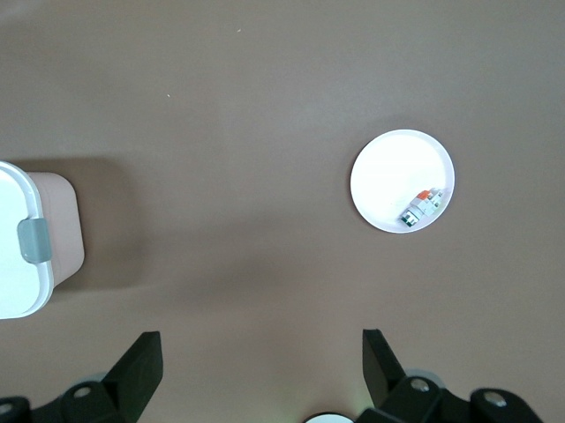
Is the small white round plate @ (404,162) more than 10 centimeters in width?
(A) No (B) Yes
(B)
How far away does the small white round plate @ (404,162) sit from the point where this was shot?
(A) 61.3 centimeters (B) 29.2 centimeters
(A)
